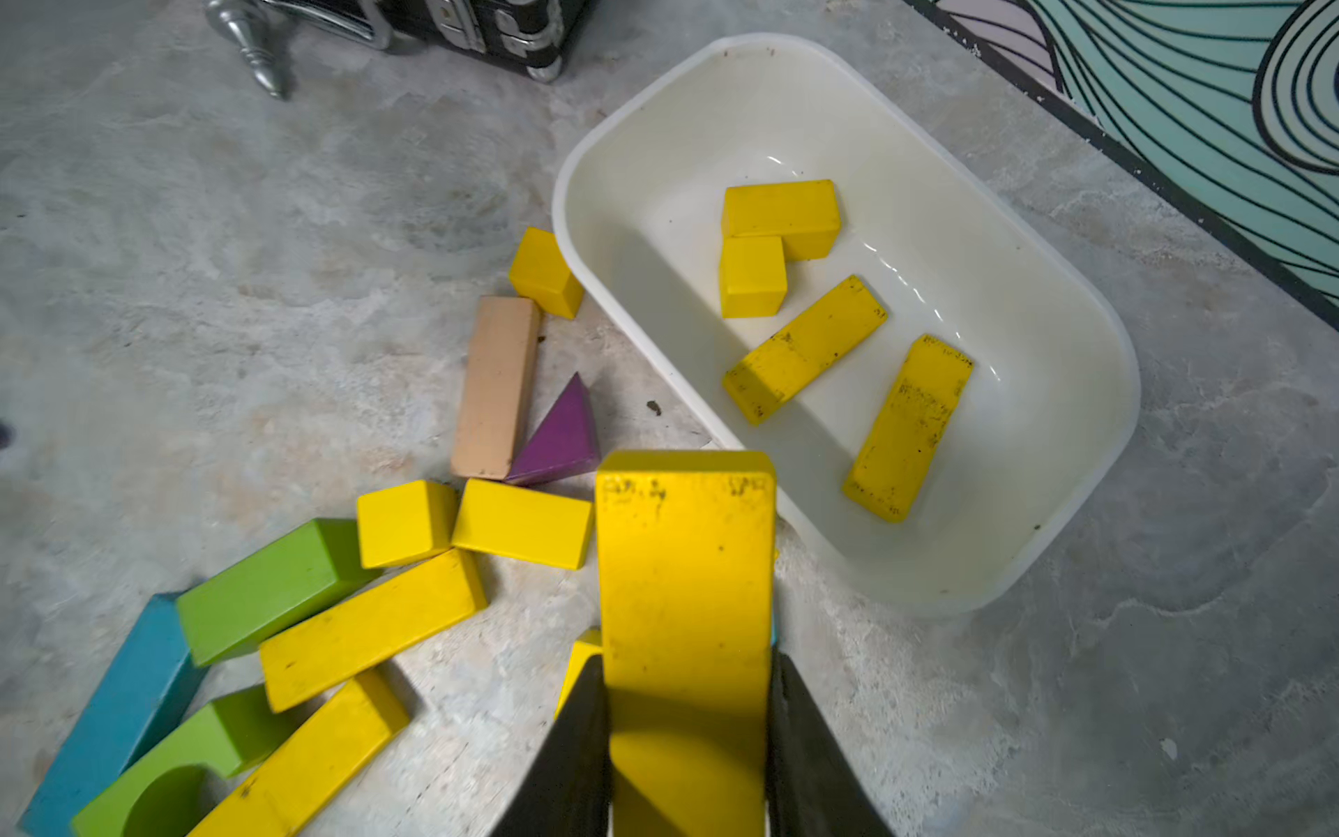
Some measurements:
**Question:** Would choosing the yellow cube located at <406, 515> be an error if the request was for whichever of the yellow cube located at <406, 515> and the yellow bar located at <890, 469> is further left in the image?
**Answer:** no

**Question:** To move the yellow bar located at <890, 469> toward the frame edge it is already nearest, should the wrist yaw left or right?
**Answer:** left

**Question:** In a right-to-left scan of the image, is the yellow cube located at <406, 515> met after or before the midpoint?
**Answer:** after

